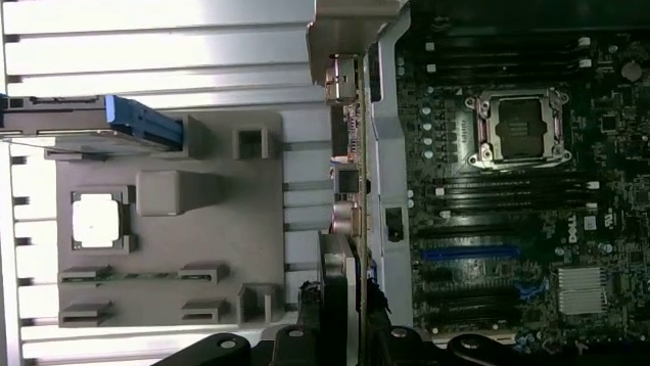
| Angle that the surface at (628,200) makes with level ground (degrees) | 1 |
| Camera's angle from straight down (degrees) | 2 |
